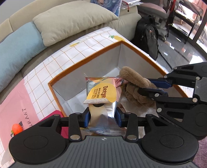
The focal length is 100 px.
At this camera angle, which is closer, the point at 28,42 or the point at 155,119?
the point at 155,119

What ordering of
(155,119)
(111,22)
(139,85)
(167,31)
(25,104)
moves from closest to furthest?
(155,119)
(139,85)
(25,104)
(111,22)
(167,31)

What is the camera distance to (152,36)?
2.161 ft

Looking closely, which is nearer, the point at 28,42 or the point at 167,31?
the point at 28,42

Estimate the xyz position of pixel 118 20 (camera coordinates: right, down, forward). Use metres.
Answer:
(0.103, -0.472, 0.572)

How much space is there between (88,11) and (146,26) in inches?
19.25

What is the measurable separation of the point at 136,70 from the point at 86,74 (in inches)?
5.50

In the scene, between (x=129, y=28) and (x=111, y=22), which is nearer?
(x=111, y=22)

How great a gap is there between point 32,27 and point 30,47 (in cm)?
18.8

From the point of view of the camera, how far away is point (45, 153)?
40 mm

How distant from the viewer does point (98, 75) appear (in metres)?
0.286

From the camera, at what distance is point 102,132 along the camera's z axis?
0.366 feet

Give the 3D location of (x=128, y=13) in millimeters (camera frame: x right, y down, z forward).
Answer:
(194, -593, 598)

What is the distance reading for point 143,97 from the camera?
159 millimetres

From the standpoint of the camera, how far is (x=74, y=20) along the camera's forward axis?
0.364 metres

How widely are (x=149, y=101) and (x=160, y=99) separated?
42 millimetres

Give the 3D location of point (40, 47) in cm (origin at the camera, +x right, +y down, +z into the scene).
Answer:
(-29.6, -18.0, 35.1)

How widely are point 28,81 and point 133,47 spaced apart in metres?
0.395

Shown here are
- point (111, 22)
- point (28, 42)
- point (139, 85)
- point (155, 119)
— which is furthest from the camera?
point (111, 22)

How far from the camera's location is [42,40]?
0.345m

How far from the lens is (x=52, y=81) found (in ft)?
0.584

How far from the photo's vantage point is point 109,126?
0.111 metres

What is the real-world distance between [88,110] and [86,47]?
32.7cm
